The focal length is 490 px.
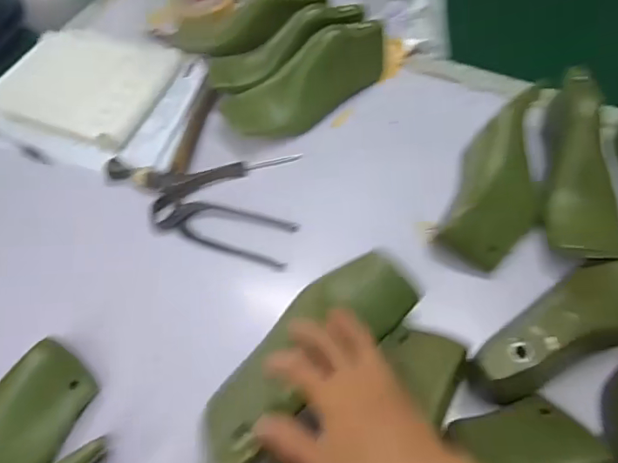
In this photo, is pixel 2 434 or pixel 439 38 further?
pixel 439 38

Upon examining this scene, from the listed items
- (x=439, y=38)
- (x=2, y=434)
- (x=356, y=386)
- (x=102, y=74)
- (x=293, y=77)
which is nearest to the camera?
(x=356, y=386)

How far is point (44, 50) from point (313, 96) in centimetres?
42.6

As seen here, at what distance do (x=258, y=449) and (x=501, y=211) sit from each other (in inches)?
13.27

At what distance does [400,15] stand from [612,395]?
0.60m

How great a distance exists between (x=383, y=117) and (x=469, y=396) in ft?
1.15

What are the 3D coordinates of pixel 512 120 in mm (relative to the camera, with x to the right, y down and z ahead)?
(226, -126, 547)

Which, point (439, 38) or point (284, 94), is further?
point (439, 38)

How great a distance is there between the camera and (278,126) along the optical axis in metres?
0.62

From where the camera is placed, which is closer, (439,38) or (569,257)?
(569,257)

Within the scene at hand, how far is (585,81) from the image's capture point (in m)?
0.52

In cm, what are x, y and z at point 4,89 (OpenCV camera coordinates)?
(-44.0, -20.7, 68.0)

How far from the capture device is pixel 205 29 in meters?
0.67

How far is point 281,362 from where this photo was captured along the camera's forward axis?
0.41 m

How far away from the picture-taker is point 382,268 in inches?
19.14

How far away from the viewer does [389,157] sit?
64.8 centimetres

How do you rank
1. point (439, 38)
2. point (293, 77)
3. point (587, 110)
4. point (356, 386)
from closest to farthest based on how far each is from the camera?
point (356, 386), point (587, 110), point (293, 77), point (439, 38)

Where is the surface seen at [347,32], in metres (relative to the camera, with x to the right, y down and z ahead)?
(0.047, -0.249, 0.592)

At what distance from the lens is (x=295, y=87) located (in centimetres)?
60.4

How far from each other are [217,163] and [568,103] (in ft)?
1.32

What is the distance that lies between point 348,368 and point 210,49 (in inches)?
19.83

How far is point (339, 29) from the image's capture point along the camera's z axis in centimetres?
59.7

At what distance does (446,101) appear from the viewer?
0.65 meters
